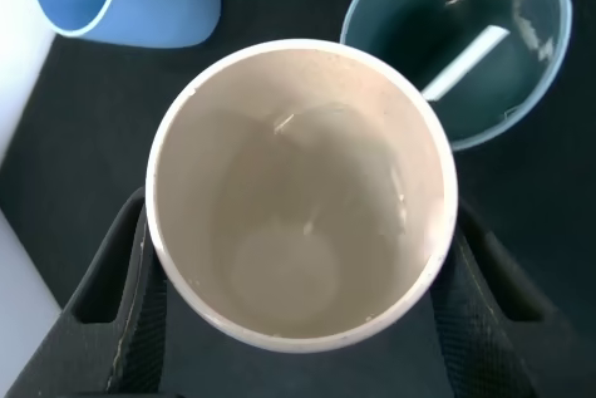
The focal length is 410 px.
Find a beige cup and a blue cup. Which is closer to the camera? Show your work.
Beige cup: at (304, 199), depth: about 14.0 cm
Blue cup: at (161, 20), depth: about 24.4 cm
Compare the depths: 14.0 < 24.4
Closer: beige cup
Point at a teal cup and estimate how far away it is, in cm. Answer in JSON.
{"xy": [390, 20], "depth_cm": 16.2}
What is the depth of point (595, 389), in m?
0.066
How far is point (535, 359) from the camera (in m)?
0.070
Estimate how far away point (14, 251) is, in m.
0.493
